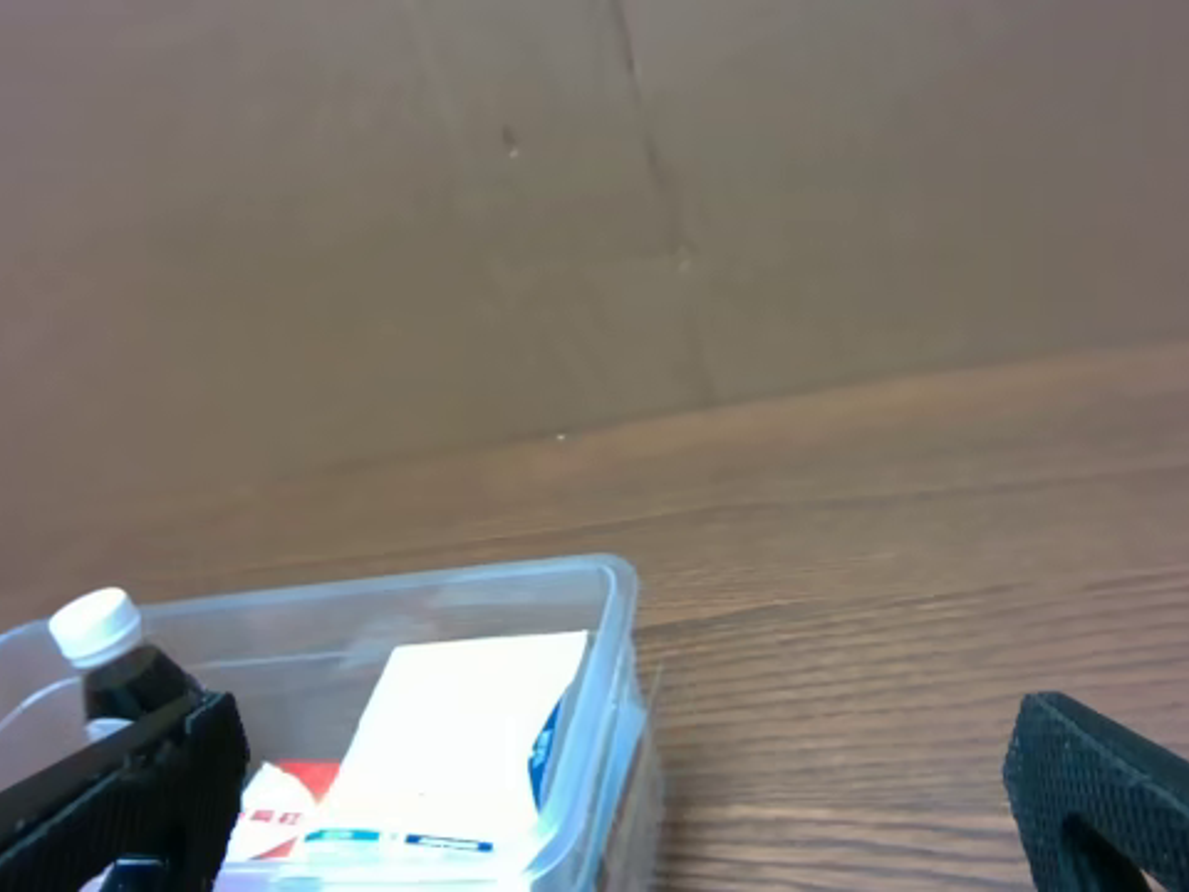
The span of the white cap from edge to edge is 3.4 centimeters.
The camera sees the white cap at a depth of 33.1 centimeters.
